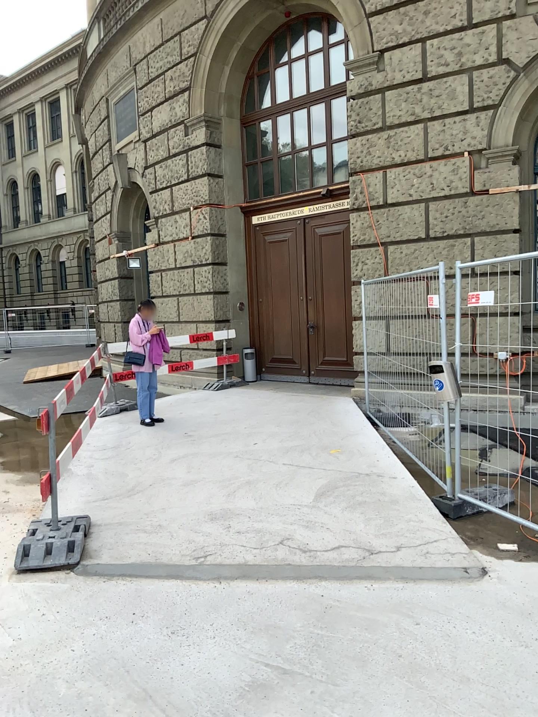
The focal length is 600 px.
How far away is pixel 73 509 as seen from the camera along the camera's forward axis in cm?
470

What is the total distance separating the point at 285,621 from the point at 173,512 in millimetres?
1783

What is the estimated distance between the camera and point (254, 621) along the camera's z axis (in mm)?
3043

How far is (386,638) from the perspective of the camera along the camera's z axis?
9.41ft

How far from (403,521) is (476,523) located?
1.86ft

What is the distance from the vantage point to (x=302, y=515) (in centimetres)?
452

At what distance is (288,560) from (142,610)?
38.8 inches

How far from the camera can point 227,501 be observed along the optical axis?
4.84m

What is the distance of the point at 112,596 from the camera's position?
11.1 feet

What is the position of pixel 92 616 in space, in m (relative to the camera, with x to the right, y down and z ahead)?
(-0.94, 1.37, 3.15)

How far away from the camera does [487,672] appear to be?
2584 mm

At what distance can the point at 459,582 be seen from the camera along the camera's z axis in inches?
136

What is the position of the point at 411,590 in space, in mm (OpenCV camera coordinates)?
(800, 1324, 3365)

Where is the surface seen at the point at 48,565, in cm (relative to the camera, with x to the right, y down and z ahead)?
(-139, 131, 372)

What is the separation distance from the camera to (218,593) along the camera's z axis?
3.39m
